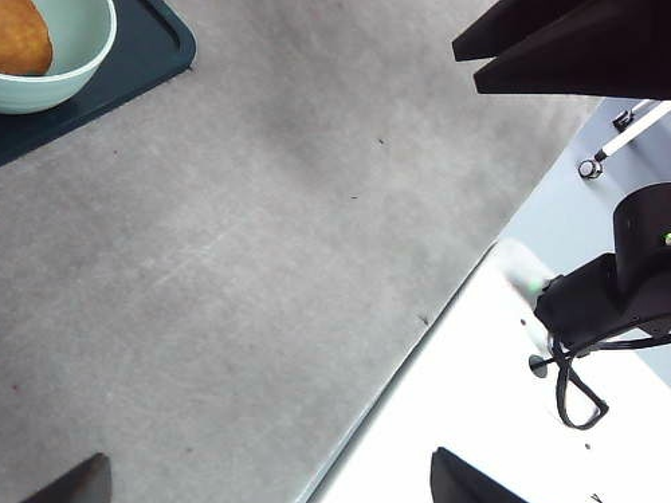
The horizontal and vertical correction to target the bowl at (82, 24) is 11.5cm to the left and 10.9cm up.
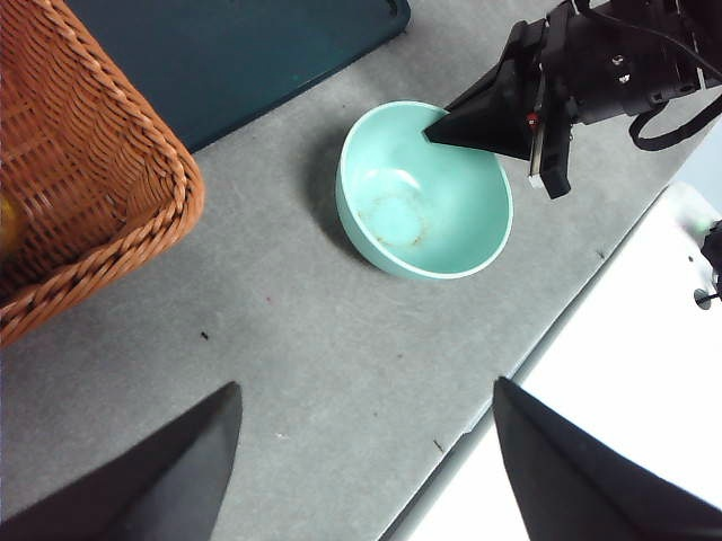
The horizontal and vertical correction to target the basket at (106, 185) is 14.9cm to the left and 1.5cm up.
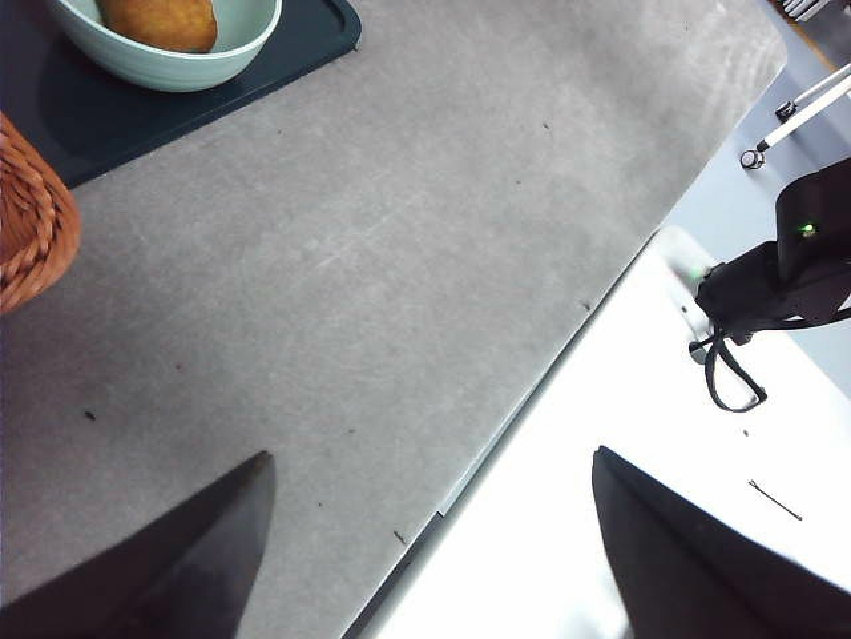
The horizontal and vertical correction to target the bowl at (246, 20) is 11.2cm to the left and 11.1cm up.
